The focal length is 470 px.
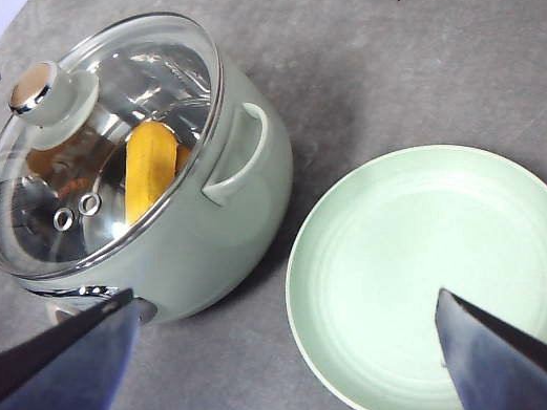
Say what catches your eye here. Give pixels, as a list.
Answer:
- closed glass lid (102, 148)

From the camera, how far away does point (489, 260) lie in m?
0.33

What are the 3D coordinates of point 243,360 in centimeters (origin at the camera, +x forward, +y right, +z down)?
(38.9, -2.5, 12.8)

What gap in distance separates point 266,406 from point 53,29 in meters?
0.79

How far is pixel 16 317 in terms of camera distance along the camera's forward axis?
543 mm

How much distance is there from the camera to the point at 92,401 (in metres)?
0.11

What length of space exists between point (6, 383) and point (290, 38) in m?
0.51

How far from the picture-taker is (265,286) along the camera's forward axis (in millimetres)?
410

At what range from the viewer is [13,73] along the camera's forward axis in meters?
0.85

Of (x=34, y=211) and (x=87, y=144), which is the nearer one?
(x=34, y=211)

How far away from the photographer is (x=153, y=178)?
0.41m

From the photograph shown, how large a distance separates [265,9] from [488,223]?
39.5 centimetres

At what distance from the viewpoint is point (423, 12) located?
46.4cm

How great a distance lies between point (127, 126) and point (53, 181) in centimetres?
9.0

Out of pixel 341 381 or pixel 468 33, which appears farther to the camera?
pixel 468 33

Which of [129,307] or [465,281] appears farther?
[465,281]

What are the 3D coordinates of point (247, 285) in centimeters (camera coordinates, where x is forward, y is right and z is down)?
(42.0, -2.3, 7.2)

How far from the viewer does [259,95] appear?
37.5 cm
